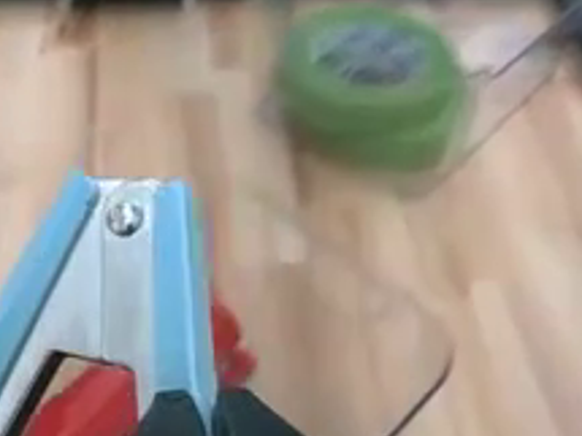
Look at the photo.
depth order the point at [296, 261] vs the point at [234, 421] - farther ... the point at [296, 261]
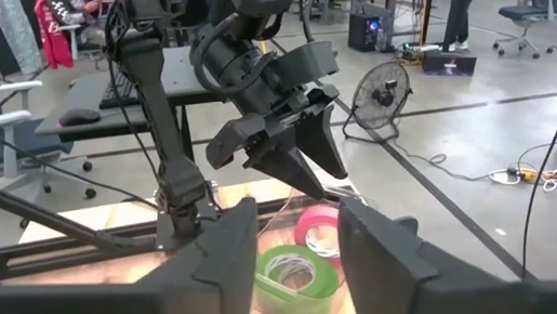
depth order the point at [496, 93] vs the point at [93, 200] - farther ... the point at [496, 93]
